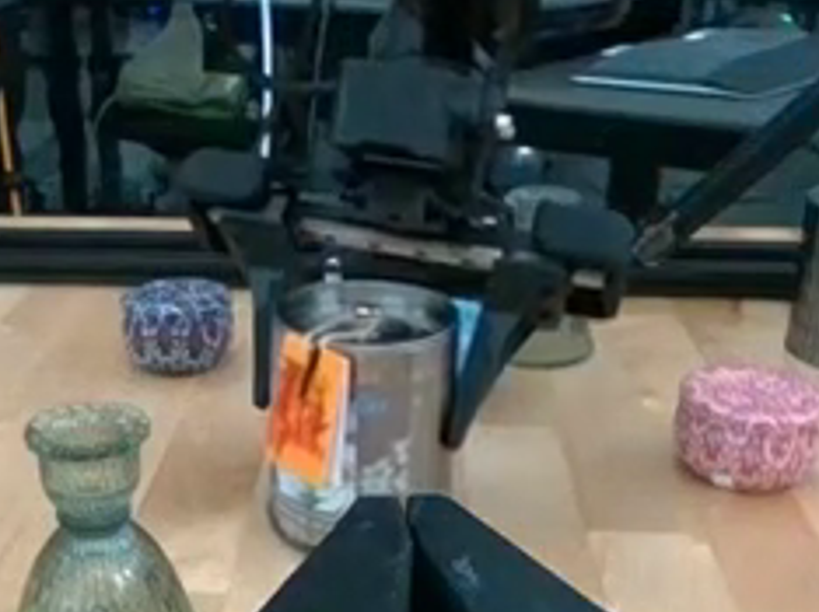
Query: After flipping this image so top swaps with bottom, is the purple holder at pixel (176, 306) on the right or left?
Result: left
Query: Drag the purple holder at pixel (176, 306) horizontally toward the nearest side edge of the frame. Which of its sides is at the front, right or left?
Result: left
